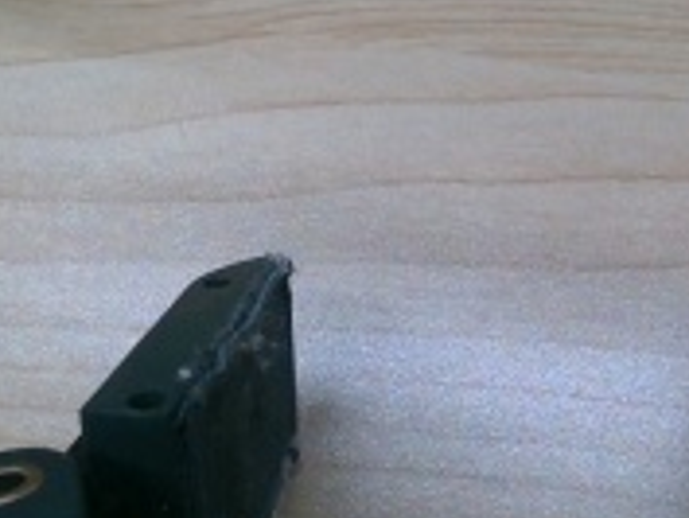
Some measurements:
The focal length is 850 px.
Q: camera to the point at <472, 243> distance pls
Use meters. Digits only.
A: 0.119
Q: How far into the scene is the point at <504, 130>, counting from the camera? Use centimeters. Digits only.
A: 12.9
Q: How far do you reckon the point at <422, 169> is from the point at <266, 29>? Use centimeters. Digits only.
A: 3.9
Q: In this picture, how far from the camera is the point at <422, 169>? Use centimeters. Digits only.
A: 12.7
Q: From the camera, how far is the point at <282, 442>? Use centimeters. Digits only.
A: 9.2
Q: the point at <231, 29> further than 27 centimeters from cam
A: No.
